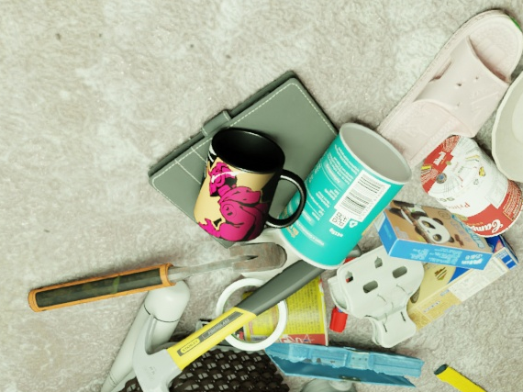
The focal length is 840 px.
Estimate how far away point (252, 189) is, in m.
0.907
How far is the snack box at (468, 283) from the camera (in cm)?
122.5
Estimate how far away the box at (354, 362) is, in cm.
126.2
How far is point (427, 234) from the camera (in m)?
1.107
